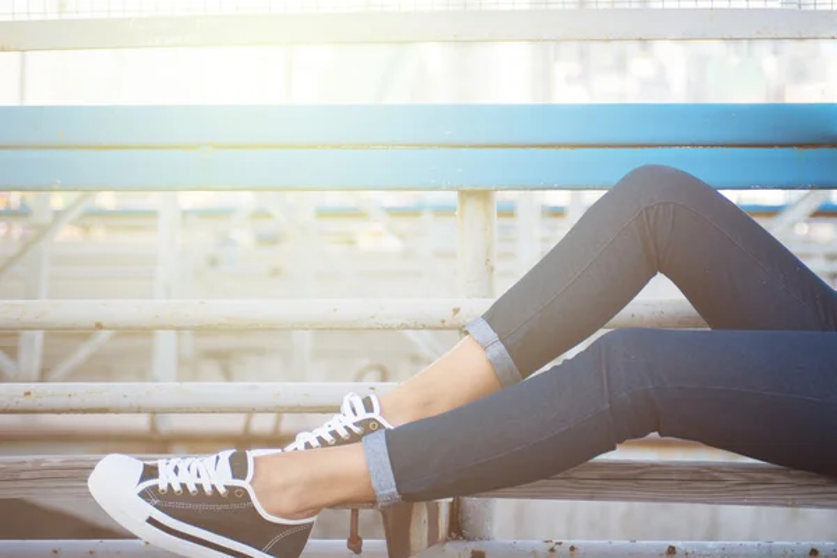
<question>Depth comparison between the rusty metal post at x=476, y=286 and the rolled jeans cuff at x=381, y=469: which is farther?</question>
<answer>The rusty metal post.</answer>
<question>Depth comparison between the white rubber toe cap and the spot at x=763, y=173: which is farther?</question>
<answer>The spot at x=763, y=173.</answer>
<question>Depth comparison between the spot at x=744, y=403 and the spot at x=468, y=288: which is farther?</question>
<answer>The spot at x=468, y=288.</answer>
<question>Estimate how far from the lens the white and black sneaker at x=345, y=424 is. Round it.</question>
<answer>4 feet.</answer>
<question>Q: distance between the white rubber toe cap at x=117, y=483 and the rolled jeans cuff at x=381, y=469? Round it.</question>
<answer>1 foot.</answer>
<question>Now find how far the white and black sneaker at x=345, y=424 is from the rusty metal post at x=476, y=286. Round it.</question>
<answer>1 foot.</answer>
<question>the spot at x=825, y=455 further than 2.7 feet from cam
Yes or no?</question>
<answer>Yes.</answer>
